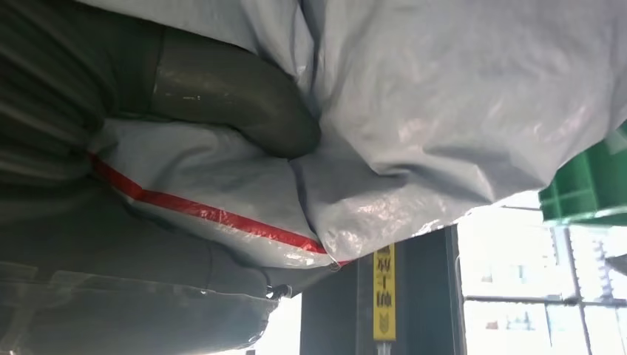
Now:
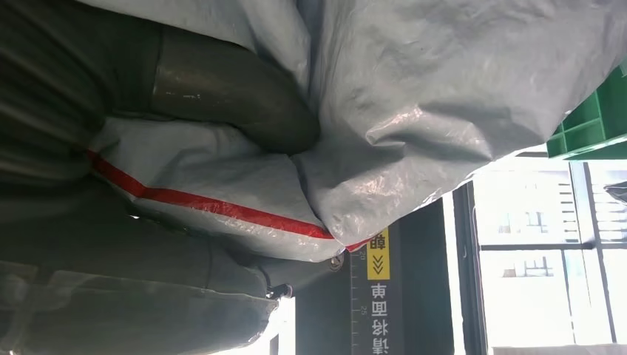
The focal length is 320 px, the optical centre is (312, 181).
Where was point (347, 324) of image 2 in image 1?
out of view
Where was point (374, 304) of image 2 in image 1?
out of view
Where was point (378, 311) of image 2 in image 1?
out of view
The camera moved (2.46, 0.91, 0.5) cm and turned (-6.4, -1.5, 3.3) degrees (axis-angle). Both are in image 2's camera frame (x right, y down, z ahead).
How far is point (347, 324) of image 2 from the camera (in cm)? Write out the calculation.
Same point in image 1: out of view, so can't triangulate
Estimated depth ≈ 28.3 cm
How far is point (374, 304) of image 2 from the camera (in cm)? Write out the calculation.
Same point in image 1: out of view, so can't triangulate
Estimated depth ≈ 29.0 cm
